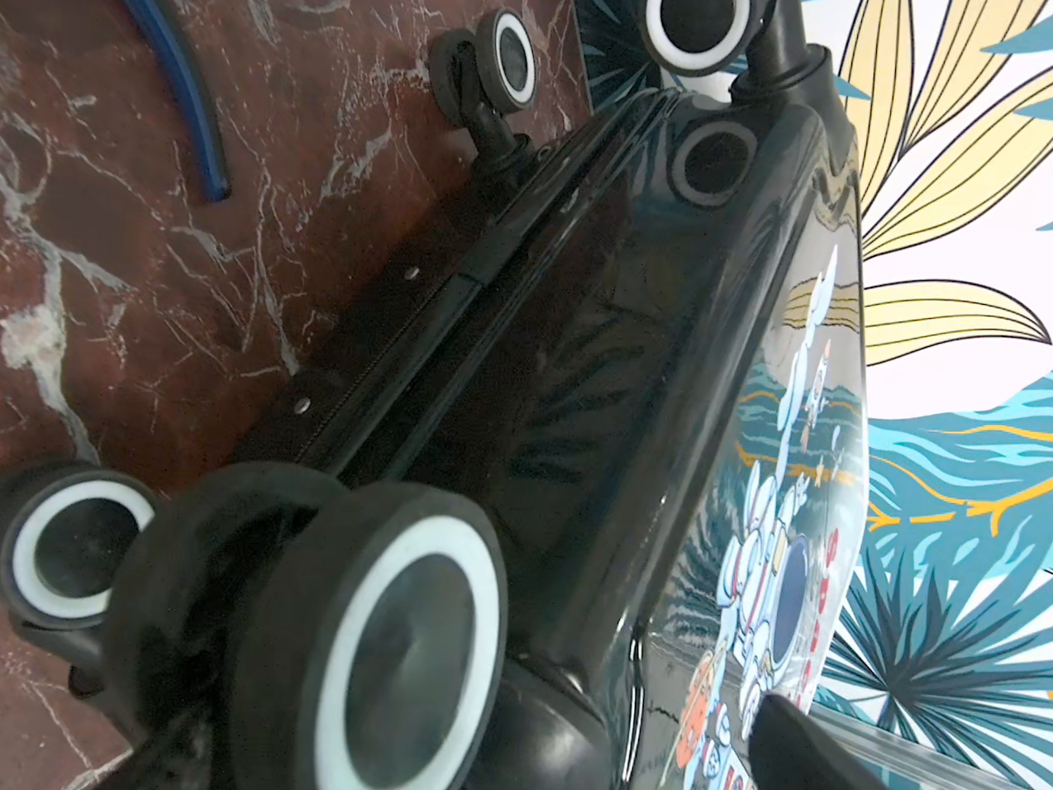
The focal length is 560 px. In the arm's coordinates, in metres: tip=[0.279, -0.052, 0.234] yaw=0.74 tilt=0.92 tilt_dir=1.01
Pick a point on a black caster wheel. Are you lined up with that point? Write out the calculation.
Black caster wheel: at (52, 522)
Where the gripper would land if lowered vertically: (103, 473)
Error right in the picture: about -0.017 m
Error up in the picture: about -0.011 m
Picture right, in the arm's axes = (cos(yaw), sin(yaw)) = (cos(0.74), sin(0.74)) = (0.738, 0.674)
Picture up, in the arm's axes = (-sin(yaw), cos(yaw)) = (-0.674, 0.738)
Move = error right * picture right + error up * picture up = -0.017 * (0.738, 0.674) + (-0.011) * (-0.674, 0.738) = (-0.005, -0.020) m
New position = tip + move = (0.279, -0.052) + (-0.005, -0.020) = (0.274, -0.072) m
Distance to move = sqrt((-0.005)^2 + (-0.020)^2) = 0.021 m
Lined up (within 0.02 m)? 0.021 >= 0.02, so no
